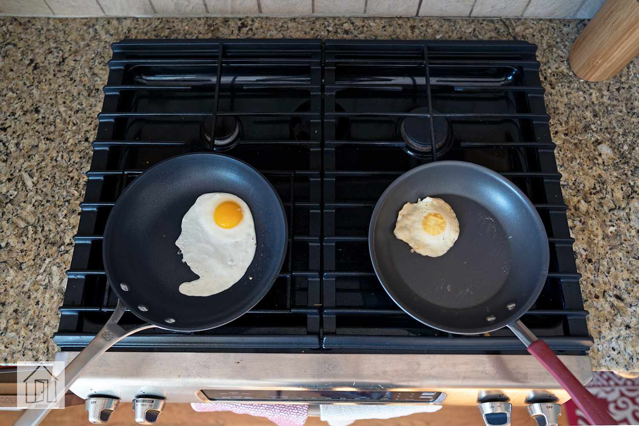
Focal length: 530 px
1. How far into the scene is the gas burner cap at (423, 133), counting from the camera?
It's about 0.790m away.
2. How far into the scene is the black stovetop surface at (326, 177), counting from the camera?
It's about 0.764m away.
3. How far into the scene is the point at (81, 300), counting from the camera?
It's about 0.722m away.
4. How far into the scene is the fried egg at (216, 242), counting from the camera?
It's about 0.740m away.
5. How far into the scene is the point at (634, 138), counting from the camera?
It's about 0.824m away.
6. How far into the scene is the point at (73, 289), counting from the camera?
It's about 0.726m away.
